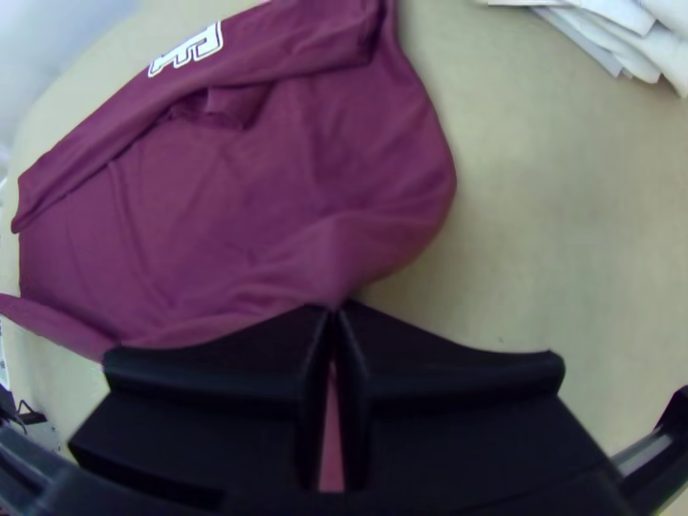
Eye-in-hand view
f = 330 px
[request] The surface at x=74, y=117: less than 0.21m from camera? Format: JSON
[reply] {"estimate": false}
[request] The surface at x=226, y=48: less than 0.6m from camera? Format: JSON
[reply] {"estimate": true}
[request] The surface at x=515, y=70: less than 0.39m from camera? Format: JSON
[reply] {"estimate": true}
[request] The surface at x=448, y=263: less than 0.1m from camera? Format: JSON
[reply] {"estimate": false}
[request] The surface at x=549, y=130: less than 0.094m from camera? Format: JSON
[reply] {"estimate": false}
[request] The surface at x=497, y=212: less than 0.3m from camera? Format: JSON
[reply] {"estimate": true}
